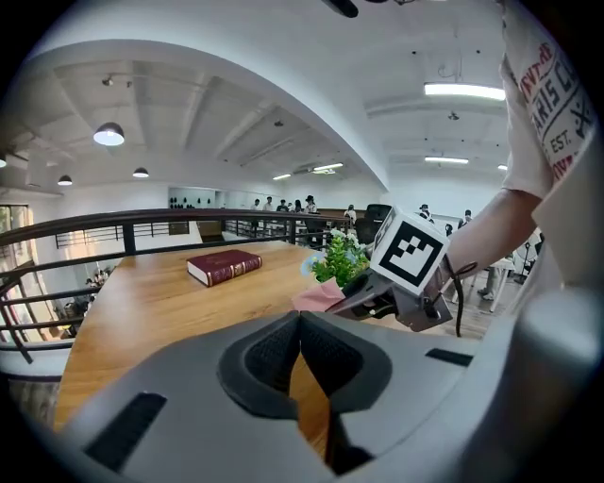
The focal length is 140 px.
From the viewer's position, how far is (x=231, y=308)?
10.88 inches

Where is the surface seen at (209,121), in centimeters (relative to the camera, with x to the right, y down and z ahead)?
(-226.4, -306.3, 259.9)

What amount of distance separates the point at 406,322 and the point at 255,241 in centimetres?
99.5

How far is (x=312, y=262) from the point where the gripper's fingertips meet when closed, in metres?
0.145

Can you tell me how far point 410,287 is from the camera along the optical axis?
0.393 feet

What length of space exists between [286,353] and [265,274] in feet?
1.297

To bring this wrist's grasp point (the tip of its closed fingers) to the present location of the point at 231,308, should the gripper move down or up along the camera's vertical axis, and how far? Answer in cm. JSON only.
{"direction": "down", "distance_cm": 9.1}

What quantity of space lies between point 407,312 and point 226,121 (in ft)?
14.751

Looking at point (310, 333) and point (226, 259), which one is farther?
point (226, 259)

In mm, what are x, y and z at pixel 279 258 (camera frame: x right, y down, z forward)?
(-91, 78, 679)

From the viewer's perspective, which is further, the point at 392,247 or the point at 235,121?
the point at 235,121

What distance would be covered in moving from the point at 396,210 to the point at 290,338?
5.99 inches

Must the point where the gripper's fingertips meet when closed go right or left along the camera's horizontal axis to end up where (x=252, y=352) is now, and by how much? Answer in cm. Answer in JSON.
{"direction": "left", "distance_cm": 3.1}

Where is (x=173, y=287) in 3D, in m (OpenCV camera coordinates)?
(-0.340, 0.123, 0.304)

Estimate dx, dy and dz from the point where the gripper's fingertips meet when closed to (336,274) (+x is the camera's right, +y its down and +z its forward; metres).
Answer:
(0.067, 0.011, 0.165)

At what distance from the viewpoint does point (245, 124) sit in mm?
2894

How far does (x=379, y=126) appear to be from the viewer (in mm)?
2540

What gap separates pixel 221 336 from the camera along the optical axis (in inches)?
2.50

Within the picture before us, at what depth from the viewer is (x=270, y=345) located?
2.84 inches

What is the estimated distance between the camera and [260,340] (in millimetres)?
66

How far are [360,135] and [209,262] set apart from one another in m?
2.951

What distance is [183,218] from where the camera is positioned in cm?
67.8

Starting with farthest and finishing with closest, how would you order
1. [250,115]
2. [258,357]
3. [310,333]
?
[250,115] → [310,333] → [258,357]

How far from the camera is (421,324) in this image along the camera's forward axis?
5.26 inches

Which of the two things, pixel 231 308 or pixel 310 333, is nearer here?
pixel 310 333

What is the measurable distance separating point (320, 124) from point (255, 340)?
6.444ft

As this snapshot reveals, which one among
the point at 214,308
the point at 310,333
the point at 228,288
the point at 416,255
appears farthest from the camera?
the point at 228,288
